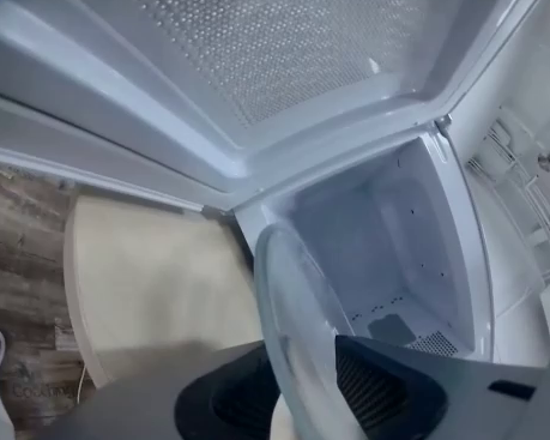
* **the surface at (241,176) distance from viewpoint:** 13.1 cm
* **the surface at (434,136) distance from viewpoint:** 13.1 cm
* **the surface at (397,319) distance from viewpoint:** 27.0 cm
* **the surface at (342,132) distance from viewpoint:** 11.7 cm
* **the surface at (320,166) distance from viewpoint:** 15.1 cm
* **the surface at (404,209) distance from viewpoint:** 25.3 cm
